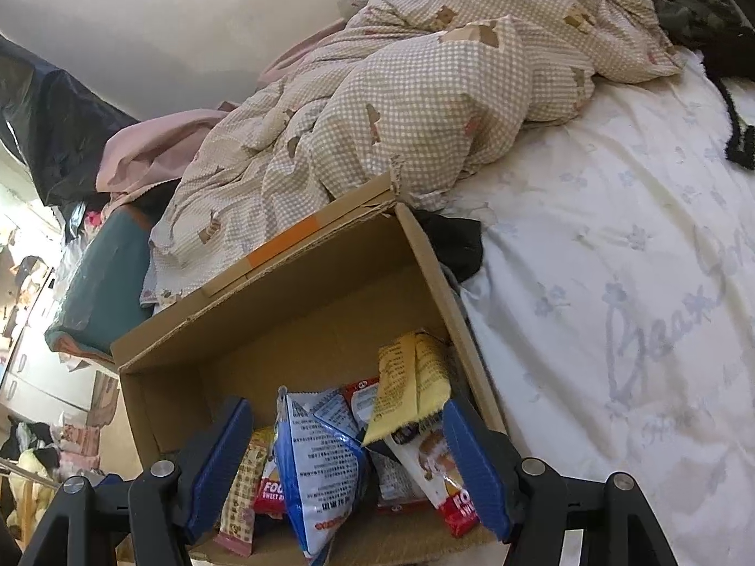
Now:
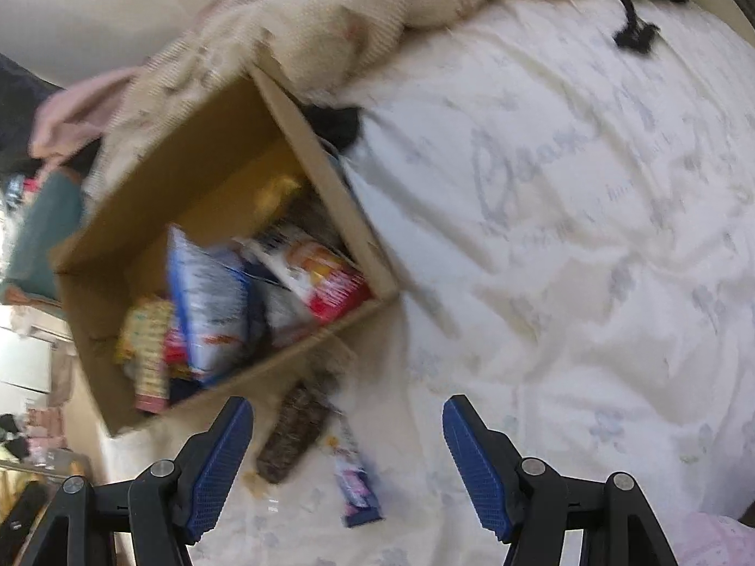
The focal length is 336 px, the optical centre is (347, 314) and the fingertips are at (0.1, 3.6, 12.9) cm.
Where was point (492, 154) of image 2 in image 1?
[626, 319]
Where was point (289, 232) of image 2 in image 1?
[425, 421]
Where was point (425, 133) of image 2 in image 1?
[559, 280]
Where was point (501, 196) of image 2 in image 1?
[630, 374]
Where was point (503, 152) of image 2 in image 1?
[638, 320]
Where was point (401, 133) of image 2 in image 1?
[530, 271]
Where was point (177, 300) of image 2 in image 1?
[287, 479]
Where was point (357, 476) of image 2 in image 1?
out of view
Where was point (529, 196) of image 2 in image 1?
[656, 378]
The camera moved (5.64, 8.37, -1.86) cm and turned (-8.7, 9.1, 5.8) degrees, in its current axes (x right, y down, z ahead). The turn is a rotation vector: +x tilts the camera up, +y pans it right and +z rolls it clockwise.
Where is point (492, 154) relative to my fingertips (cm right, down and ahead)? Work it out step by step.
Match in image 1: (626, 319)
Lens distortion: too large to triangulate
Depth by eye ≈ 23.1 cm
Right of the camera ≈ 11.7 cm
Down from the camera ≈ -13.0 cm
From the fingertips = (right, down, depth) - fingertips = (11.7, -13.0, 23.1) - (0.1, 3.6, 12.9) = (11.6, -16.6, 10.2) cm
Between the fingers? no
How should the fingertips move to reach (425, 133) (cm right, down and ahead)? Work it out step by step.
Match in image 1: (559, 280)
Lens distortion: too large to triangulate
Depth by eye ≈ 27.1 cm
Right of the camera ≈ 7.2 cm
Down from the camera ≈ -16.7 cm
From the fingertips = (right, down, depth) - fingertips = (7.2, -16.7, 27.1) - (0.1, 3.6, 12.9) = (7.1, -20.3, 14.2) cm
Between the fingers? no
